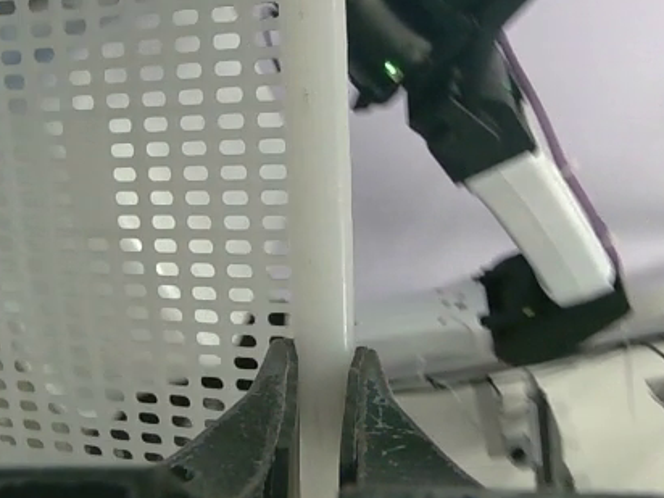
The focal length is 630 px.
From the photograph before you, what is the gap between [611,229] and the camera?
81.3cm

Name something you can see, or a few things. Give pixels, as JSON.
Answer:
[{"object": "white perforated basket", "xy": [91, 178]}]

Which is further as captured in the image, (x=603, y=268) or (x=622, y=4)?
(x=622, y=4)

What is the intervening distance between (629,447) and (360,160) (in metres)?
0.549

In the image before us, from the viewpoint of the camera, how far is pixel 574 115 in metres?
0.762

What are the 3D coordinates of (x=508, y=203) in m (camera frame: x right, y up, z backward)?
(0.123, 0.031, -0.437)

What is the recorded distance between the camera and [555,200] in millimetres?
438

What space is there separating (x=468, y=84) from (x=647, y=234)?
1.843 ft

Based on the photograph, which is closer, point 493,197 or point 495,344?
point 493,197

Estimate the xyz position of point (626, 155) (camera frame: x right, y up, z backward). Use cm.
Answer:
(36.7, 11.7, -77.3)

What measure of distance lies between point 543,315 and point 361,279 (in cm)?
41.7

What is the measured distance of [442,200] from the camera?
85.7 centimetres

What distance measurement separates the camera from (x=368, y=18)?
34.2 centimetres

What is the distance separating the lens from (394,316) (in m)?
0.604

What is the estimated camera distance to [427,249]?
0.886m

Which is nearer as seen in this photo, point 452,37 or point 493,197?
point 452,37

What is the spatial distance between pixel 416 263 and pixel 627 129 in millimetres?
324

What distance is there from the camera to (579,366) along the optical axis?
81.9cm
